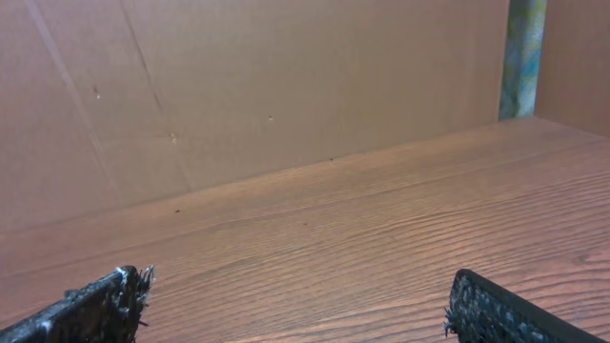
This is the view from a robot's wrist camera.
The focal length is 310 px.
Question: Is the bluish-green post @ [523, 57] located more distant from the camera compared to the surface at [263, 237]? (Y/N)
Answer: Y.

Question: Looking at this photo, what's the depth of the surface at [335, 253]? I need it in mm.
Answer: Roughly 387 mm.

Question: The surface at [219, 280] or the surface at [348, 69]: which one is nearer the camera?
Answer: The surface at [219, 280].

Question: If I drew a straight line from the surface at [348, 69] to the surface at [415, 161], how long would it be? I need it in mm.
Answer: Roughly 214 mm.

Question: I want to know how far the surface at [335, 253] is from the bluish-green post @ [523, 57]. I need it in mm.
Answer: Roughly 572 mm.

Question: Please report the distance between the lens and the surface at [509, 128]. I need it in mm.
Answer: Roughly 622 mm.

